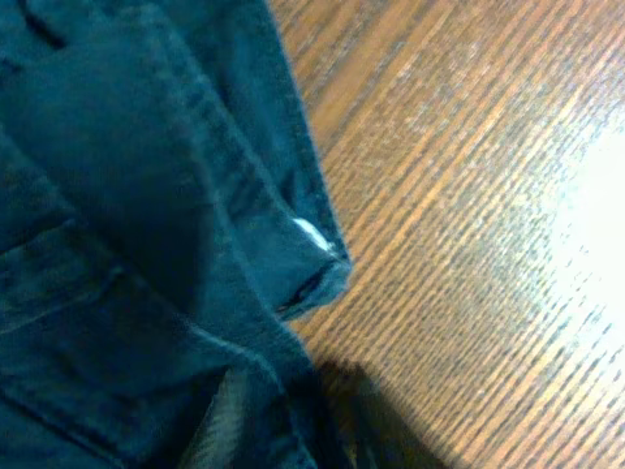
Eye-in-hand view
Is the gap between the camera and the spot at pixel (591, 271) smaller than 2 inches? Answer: No
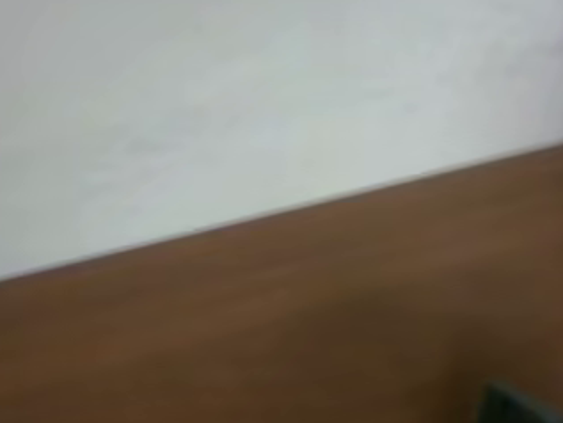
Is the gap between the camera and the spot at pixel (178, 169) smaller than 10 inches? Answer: No
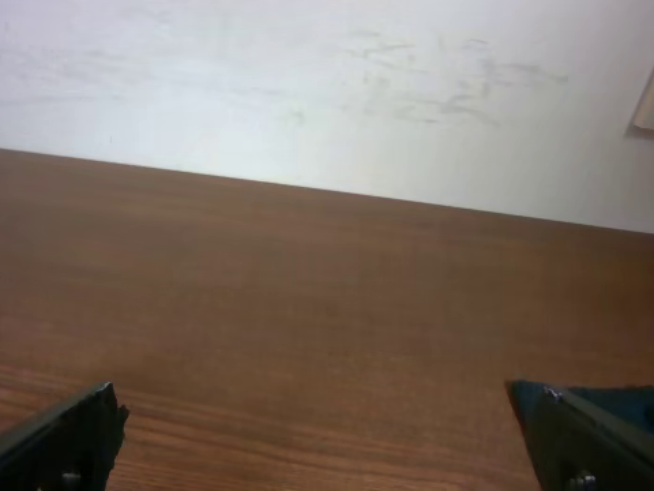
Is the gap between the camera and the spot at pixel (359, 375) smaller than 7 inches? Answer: No
